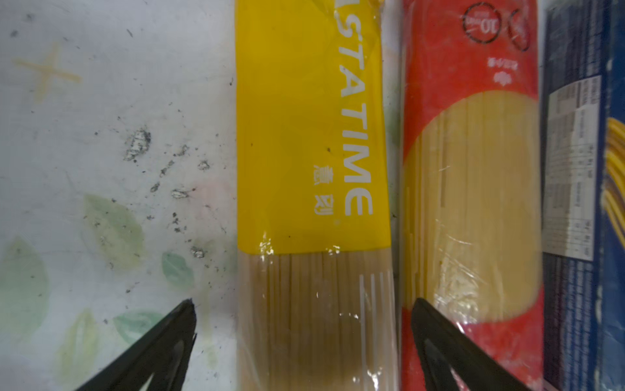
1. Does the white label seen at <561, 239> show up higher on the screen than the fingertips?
Yes.
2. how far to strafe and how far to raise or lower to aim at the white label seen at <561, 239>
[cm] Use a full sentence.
Move 15.2 cm right and 0.4 cm up to align with the white label seen at <561, 239>.
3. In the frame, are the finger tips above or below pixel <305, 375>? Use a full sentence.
The finger tips appear above pixel <305, 375> in the frame.
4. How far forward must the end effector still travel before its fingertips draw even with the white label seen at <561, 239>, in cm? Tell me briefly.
4.1 cm more.
